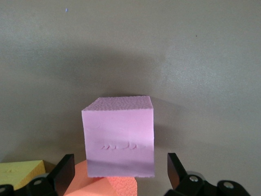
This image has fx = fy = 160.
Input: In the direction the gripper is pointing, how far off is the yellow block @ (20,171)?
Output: 22 millimetres
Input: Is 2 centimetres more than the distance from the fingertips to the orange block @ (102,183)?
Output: nope
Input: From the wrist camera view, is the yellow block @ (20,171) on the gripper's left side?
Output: yep
